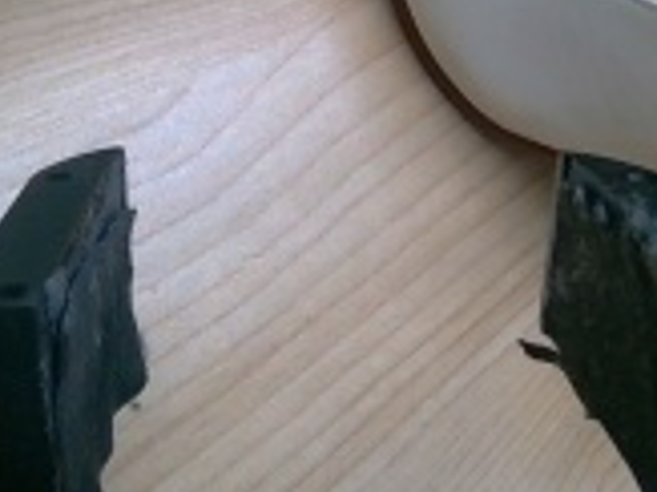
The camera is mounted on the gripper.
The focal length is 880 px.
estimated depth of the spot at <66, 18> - 16 centimetres
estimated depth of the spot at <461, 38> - 19 centimetres
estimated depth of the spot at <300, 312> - 16 centimetres
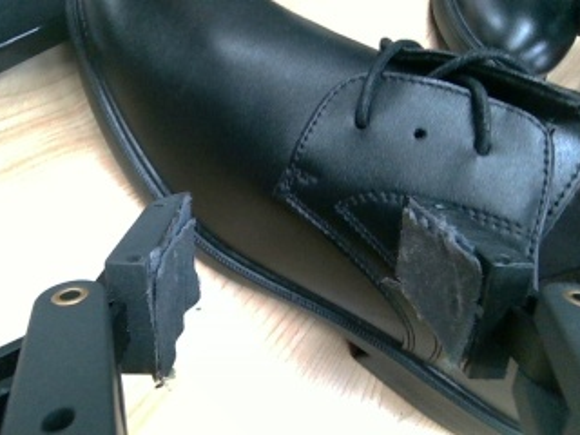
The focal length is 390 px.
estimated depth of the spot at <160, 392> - 14 centimetres
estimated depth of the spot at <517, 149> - 11 centimetres
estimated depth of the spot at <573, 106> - 12 centimetres
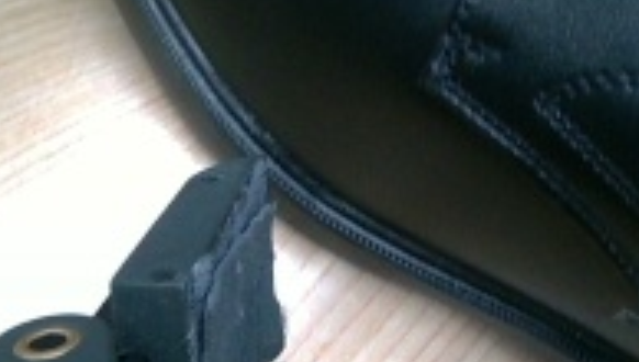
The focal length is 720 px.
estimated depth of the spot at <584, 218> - 12 centimetres
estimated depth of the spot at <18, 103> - 17 centimetres
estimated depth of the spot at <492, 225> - 13 centimetres
